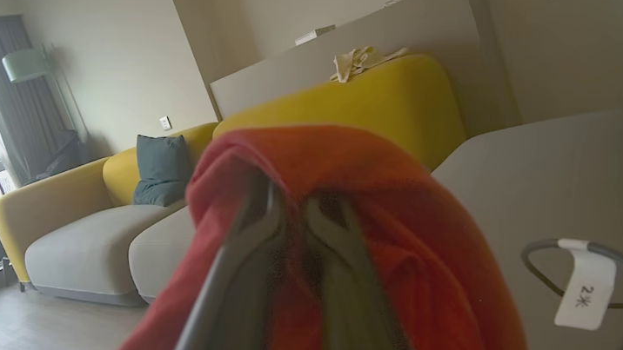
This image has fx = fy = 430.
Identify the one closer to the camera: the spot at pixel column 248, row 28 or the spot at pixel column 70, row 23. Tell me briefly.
It's the spot at pixel column 248, row 28.
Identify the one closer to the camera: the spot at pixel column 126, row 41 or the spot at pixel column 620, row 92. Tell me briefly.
It's the spot at pixel column 620, row 92.
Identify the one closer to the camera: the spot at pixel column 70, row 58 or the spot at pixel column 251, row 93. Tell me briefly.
It's the spot at pixel column 251, row 93.
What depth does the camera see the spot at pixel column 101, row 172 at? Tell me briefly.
The camera is 2.63 m from the spot at pixel column 101, row 172.
